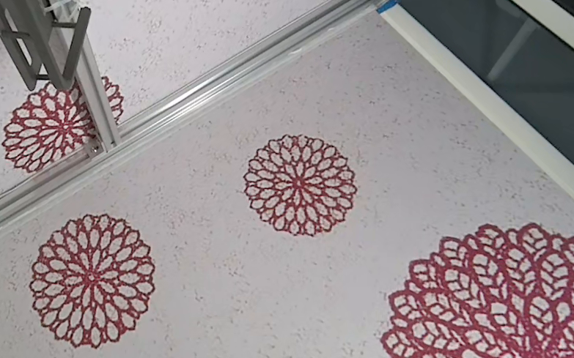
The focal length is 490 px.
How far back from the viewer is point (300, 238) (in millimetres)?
789

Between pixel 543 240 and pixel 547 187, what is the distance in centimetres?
7.7

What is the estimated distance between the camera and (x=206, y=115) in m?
0.863

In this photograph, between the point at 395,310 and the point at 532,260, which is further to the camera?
the point at 532,260

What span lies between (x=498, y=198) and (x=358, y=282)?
0.762 ft

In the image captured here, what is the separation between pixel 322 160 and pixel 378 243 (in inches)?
5.77

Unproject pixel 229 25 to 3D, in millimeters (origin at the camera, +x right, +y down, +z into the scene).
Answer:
(-97, -227, 798)

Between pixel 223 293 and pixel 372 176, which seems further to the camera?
pixel 372 176

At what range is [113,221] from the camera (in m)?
0.768

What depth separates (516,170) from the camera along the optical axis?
0.863 meters

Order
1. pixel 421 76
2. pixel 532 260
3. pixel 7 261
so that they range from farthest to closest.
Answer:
1. pixel 421 76
2. pixel 532 260
3. pixel 7 261

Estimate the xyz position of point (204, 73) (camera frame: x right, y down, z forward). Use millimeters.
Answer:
(-144, -168, 845)

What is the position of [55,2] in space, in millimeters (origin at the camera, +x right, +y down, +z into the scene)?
(-257, -190, 516)

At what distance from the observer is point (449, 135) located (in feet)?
2.889

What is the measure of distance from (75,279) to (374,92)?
0.568 meters

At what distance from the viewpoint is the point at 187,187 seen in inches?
31.67

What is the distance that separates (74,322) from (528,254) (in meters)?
0.650

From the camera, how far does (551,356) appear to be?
0.757 metres

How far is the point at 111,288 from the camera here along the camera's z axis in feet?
2.374

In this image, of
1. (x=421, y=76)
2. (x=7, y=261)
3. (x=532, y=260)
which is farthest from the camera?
(x=421, y=76)

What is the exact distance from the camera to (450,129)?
88.5cm

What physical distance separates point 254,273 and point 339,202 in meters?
0.167
